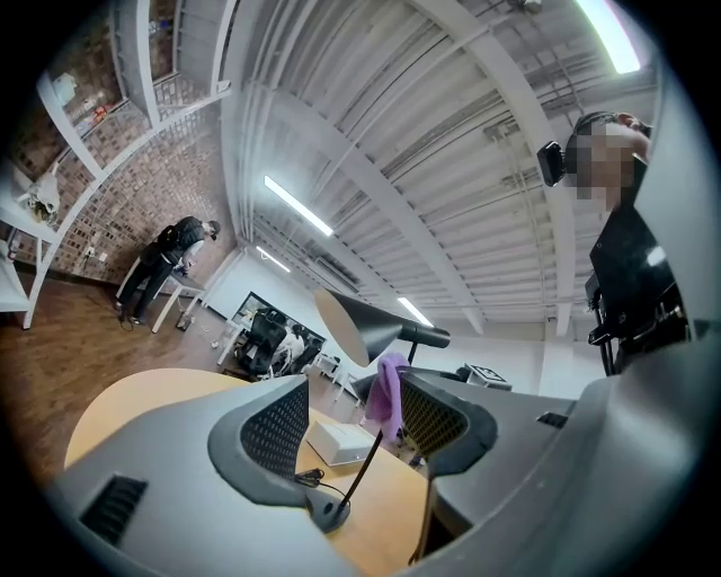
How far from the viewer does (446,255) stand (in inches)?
94.69

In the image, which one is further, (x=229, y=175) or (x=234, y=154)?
(x=229, y=175)

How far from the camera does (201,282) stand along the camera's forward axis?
3749 millimetres

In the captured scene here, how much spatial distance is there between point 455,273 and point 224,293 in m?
5.663

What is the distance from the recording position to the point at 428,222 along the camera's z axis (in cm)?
210.7

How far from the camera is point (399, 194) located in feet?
6.371

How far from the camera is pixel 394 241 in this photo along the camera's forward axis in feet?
8.855

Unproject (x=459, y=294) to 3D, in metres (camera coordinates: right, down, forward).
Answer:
(1.709, 0.170, 2.640)

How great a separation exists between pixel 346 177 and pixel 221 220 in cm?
297.7

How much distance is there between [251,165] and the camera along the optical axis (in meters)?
1.960

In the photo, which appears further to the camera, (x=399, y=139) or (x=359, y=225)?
(x=359, y=225)

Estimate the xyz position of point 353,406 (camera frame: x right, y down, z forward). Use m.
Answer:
(-0.126, 2.959, 3.614)

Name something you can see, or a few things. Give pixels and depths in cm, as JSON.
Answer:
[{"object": "shade", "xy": [361, 320], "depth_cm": 22.6}]

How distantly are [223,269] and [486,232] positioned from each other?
5945mm

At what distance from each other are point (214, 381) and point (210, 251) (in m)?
4.400

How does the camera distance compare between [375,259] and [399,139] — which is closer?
[399,139]

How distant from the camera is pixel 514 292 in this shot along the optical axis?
2214 millimetres

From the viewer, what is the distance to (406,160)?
5.131 feet
